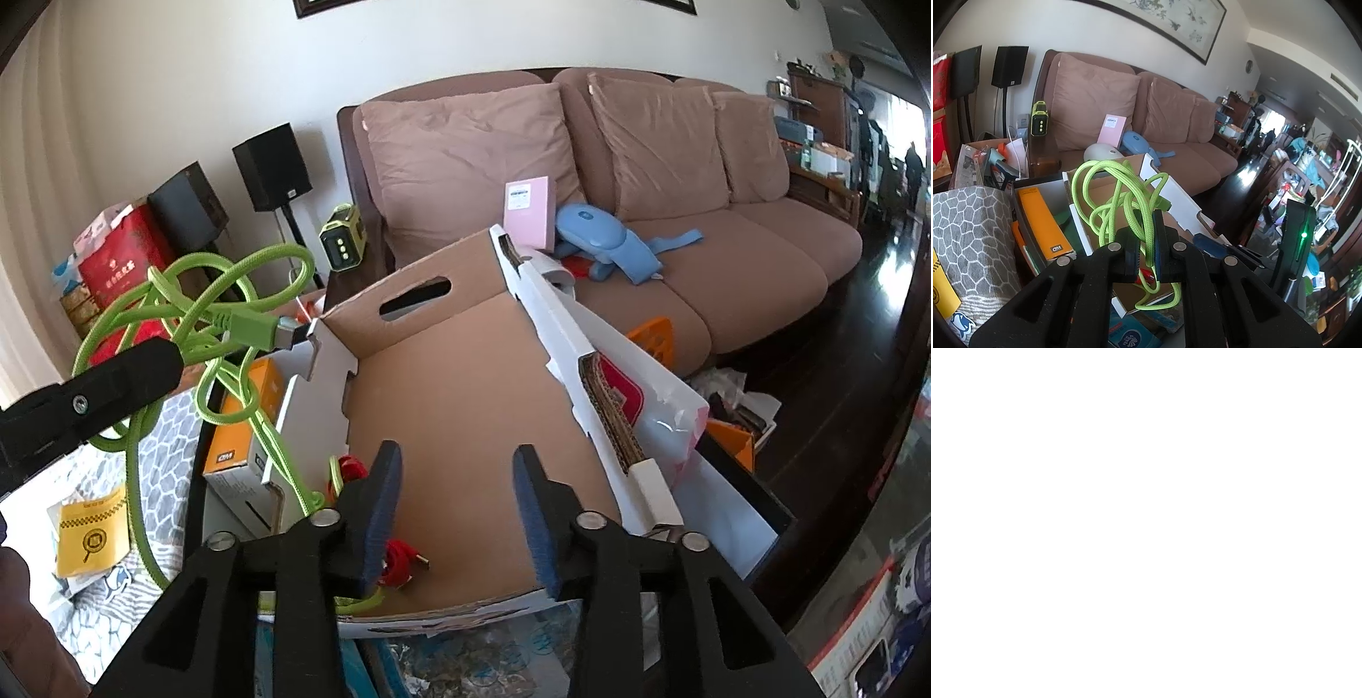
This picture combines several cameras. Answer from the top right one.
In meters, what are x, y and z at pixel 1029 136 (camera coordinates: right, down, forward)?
(-0.416, -0.129, 0.476)

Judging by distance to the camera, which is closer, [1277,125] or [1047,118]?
[1047,118]

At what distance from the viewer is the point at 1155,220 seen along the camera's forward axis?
0.105 meters

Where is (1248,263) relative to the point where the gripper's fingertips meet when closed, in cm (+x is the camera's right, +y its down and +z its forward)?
(12.0, 7.3, 1.6)

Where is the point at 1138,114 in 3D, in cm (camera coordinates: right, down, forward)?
(-5.7, -41.6, 114.5)

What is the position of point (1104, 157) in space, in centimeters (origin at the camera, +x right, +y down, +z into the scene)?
(-17.6, -6.1, 67.8)

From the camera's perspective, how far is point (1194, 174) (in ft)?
3.494

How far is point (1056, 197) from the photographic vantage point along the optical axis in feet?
0.930

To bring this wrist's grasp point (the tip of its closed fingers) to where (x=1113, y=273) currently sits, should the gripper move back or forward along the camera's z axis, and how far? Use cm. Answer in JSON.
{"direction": "back", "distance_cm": 6.4}

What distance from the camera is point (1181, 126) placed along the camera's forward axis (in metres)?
1.407

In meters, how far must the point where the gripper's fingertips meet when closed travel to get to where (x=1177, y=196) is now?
0.175

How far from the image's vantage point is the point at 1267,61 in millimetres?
2105

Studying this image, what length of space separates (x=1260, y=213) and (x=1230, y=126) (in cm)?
166.8

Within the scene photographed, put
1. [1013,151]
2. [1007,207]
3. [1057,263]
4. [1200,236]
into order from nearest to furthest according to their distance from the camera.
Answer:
[1057,263] < [1200,236] < [1007,207] < [1013,151]

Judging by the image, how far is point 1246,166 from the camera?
3.411m

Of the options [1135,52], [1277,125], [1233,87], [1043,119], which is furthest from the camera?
[1277,125]

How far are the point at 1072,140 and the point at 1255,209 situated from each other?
1.783 meters

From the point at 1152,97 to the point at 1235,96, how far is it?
7.037ft

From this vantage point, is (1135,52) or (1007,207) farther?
(1135,52)

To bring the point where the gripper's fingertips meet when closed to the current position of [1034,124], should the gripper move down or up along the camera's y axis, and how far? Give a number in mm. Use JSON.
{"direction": "up", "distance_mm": 199}

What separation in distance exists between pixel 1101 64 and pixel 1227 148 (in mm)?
1676

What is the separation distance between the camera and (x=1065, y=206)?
307 millimetres

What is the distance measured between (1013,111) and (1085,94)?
0.550 meters

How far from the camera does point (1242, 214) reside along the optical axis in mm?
1703

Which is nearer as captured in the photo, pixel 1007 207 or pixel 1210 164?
pixel 1007 207

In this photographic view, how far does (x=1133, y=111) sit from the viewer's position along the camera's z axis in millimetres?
1057

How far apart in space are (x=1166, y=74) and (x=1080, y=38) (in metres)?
0.915
